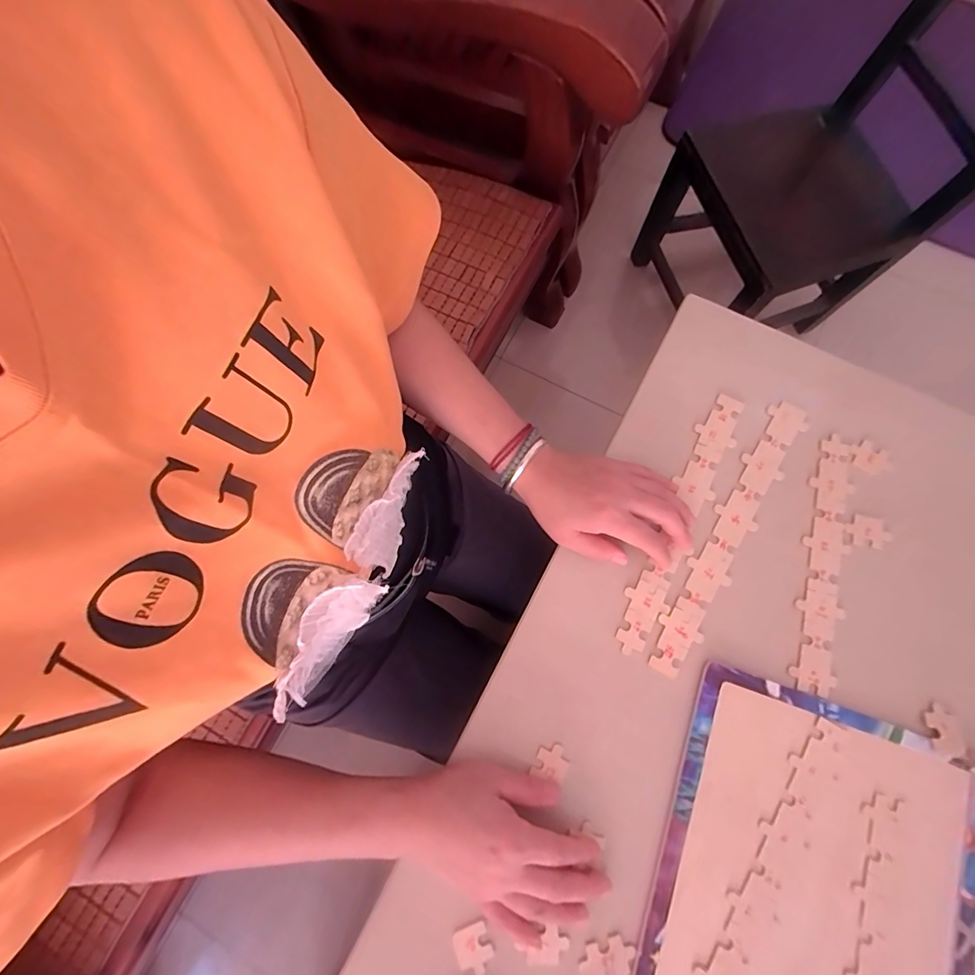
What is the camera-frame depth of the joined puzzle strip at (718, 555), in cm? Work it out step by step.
Edges: (792, 406), (660, 671)
Real size parallel to the image plane ≈ 26.0 cm
Size in pixels = √((792 - 660)² + (671 - 406)²) = 296 px
Focal length ≈ 440 px
Distance = focal length × real size / size in pixels = 440 × 26.0 / 296 = 38.6 cm
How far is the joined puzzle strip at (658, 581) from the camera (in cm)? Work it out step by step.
Edges: (732, 399), (624, 653)
Real size parallel to the image plane ≈ 24.6 cm
Size in pixels = √((732 - 624)² + (653 - 399)²) = 276 px
Distance = focal length × real size / size in pixels = 440 × 24.6 / 276 = 39.2 cm
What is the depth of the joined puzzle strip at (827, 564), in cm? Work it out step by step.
Edges: (856, 442), (829, 697)
Real size parallel to the image plane ≈ 21.8 cm
Size in pixels = √((856 - 829)² + (697 - 442)²) = 256 px
Distance = focal length × real size / size in pixels = 440 × 21.8 / 256 = 37.5 cm
